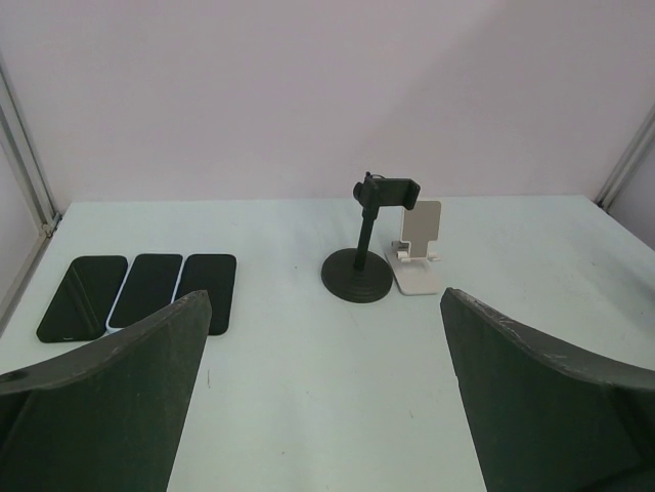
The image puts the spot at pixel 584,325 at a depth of 60.3 centimeters.
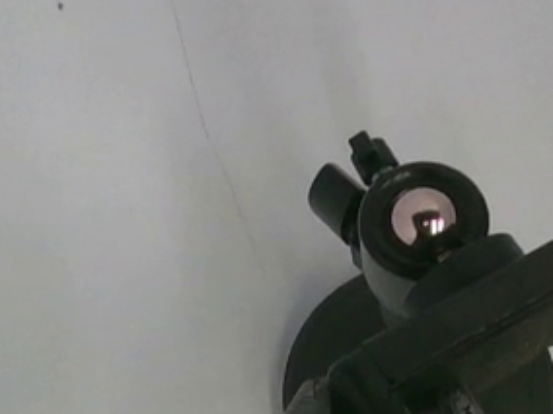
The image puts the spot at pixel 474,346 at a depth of 12.6 centimeters.
